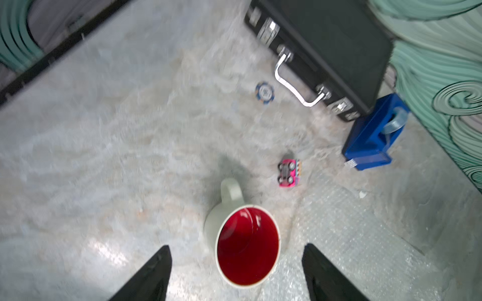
1. What is the Euclidean distance from the gripper fingertips to the pink toy car, in millimeters?
226 millimetres
2. What is the Euclidean distance from the gripper fingertips to the mug, in millimeters?
170 millimetres
